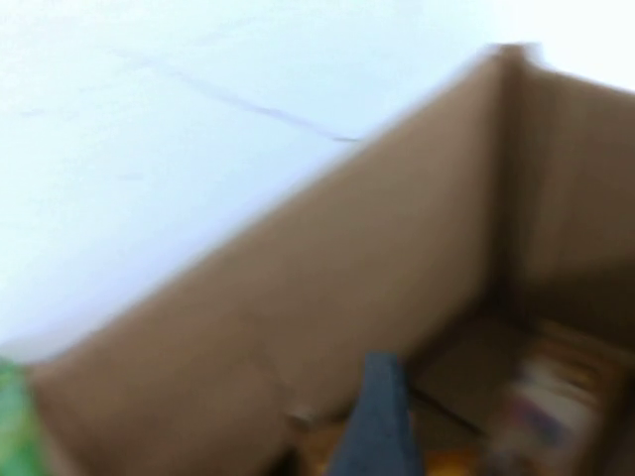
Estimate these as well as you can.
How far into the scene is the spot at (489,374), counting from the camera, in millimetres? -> 388 mm.
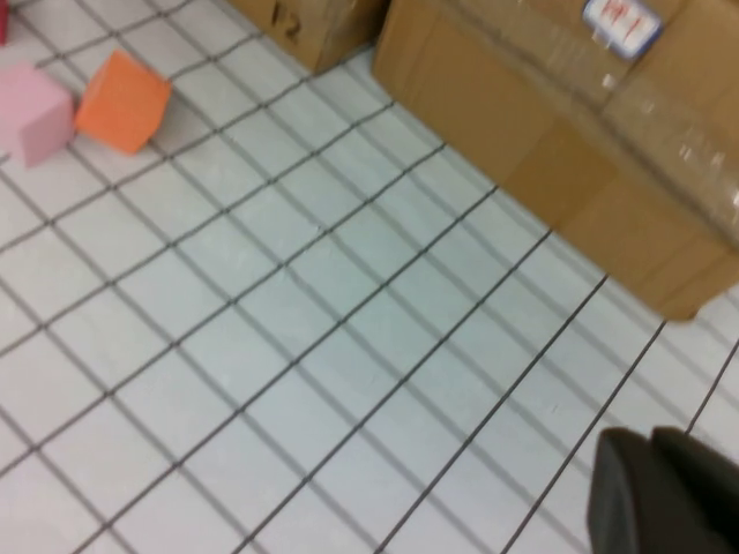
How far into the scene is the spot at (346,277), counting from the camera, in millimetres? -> 411 mm.
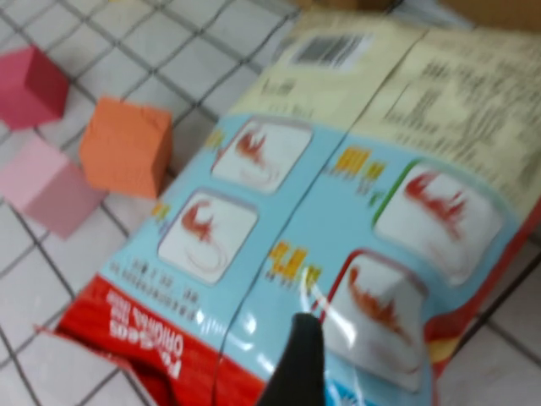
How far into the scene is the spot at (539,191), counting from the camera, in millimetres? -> 167 mm.
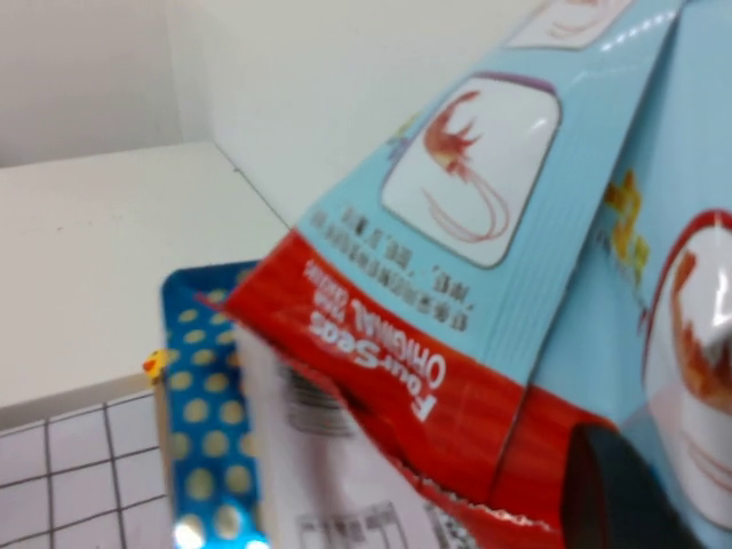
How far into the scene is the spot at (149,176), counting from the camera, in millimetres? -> 890 mm.
